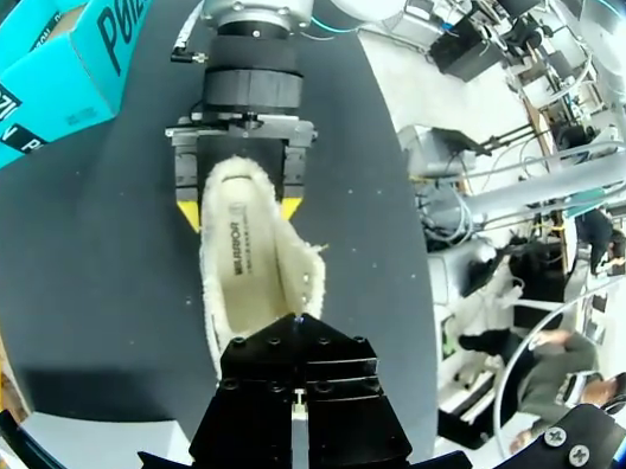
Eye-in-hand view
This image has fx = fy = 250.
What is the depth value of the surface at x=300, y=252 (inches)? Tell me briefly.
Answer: Around 7.8 inches.
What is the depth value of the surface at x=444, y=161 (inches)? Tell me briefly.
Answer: Around 38.7 inches.
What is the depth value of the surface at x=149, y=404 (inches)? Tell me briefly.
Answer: Around 7.7 inches.
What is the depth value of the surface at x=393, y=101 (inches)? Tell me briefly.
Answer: Around 53.5 inches.
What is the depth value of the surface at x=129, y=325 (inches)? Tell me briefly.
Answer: Around 8.1 inches.
